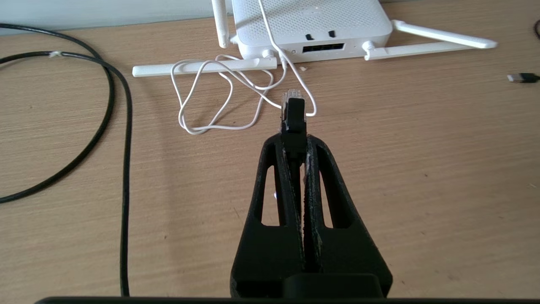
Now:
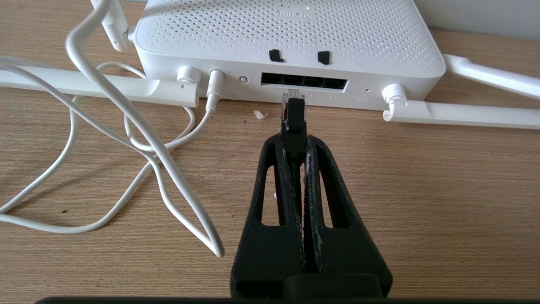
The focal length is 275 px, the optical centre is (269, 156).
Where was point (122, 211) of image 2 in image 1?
[258, 118]
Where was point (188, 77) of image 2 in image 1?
[269, 54]
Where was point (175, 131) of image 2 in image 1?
[265, 83]
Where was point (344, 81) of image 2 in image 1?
[343, 44]
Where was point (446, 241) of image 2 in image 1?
[400, 108]
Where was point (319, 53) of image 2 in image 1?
[328, 32]
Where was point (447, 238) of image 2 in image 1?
[401, 107]
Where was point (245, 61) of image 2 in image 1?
[296, 42]
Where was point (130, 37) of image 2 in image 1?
[231, 40]
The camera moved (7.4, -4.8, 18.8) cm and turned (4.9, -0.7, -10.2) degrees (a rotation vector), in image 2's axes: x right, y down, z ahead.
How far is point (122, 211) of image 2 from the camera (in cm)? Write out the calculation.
Same point in image 1: (258, 118)
Lens distortion: small
Without the rotation = (258, 118) rotated by (-4.9, 0.7, 10.2) degrees = (266, 141)
Disparity in x = 266 - 122 = 144 px
Pixels from centre = 266 - 269 = -3 px
Depth = (focal length * move right - pixels from centre * move ahead) / disparity = (275 * 7.4 - (-3) * 18.8) / 144 = (2035 - (-56.4)) / 144 = 2091.4 / 144 = 14.5 cm
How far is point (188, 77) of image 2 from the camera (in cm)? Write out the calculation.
Same point in image 1: (269, 54)
Lens distortion: small
Without the rotation = (269, 54) rotated by (-4.9, 0.7, 10.2) degrees = (288, 82)
Disparity in x = 288 - 188 = 100 px
Pixels from centre = 288 - 269 = 19 px
Depth = (focal length * move right - pixels from centre * move ahead) / disparity = (275 * 7.4 - 19 * 18.8) / 100 = (2035 - 357.2) / 100 = 1677.8 / 100 = 16.8 cm
